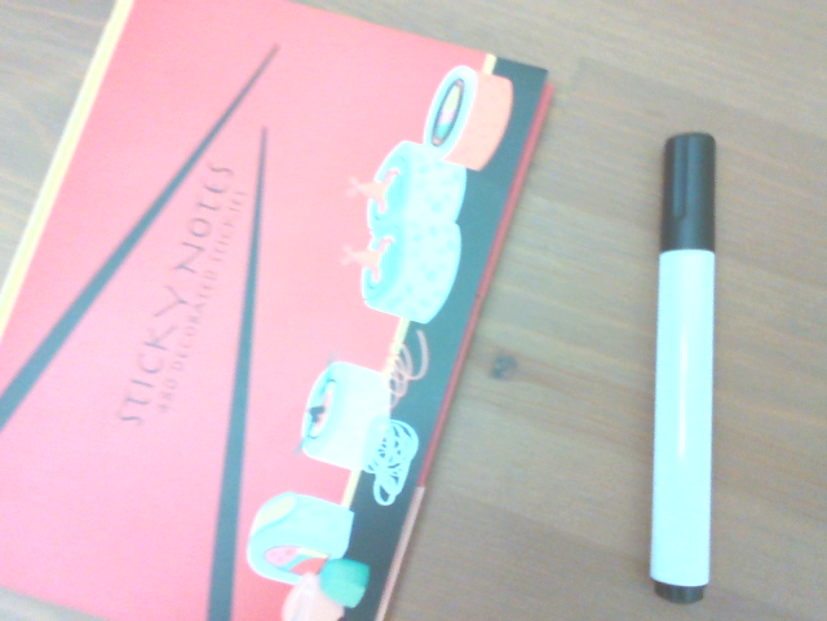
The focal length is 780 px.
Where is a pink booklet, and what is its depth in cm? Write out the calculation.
Position in the image: (260, 324)
Edge pixels: (23, 248), (456, 387)
Size in the image = √((456 − 23)² + (387 − 248)²) = 455 px
Actual size ≈ 13.0 cm
Distance = focal length × actual size / size in the image = 780 × 13.0 / 455 = 22.3 cm
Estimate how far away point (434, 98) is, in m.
0.228
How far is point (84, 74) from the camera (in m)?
0.237
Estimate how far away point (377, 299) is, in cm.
22.2
